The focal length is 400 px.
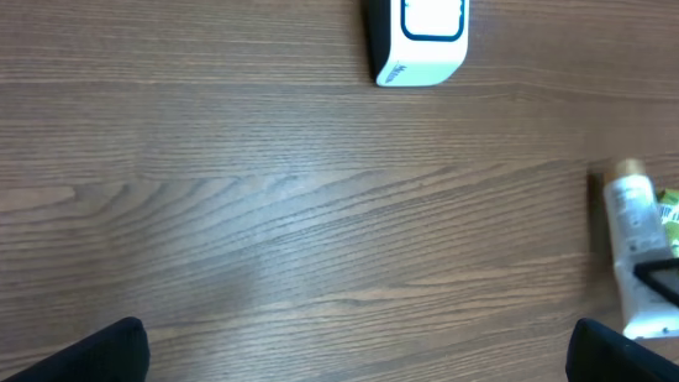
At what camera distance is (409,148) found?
0.437 meters

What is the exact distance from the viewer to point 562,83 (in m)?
0.529

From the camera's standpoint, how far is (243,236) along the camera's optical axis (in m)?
0.367

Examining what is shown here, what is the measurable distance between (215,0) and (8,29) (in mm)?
167

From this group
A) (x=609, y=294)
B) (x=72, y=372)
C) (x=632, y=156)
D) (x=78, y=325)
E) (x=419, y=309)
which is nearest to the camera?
(x=72, y=372)

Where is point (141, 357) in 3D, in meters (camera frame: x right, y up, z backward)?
(-0.047, -0.039, -0.094)

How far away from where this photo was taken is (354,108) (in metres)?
0.422

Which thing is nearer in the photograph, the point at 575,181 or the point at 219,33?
the point at 219,33

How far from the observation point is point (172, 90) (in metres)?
0.365

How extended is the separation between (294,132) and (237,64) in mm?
83

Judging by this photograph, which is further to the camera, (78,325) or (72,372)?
(78,325)

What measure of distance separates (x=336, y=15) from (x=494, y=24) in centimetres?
21.3

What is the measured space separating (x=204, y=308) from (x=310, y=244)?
109mm

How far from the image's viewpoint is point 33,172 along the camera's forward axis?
12.67 inches

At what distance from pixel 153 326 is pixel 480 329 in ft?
1.084

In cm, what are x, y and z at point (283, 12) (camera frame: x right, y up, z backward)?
(-5.7, 18.0, -41.0)

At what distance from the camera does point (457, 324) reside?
1.401ft

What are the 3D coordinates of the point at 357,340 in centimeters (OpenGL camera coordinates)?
(1.8, -14.6, -38.8)

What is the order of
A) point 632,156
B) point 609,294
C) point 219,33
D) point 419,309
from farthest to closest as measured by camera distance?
1. point 632,156
2. point 609,294
3. point 419,309
4. point 219,33

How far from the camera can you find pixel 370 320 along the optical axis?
1.299 feet

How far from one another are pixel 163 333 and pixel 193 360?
0.034m

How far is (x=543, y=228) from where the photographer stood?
1.593 feet
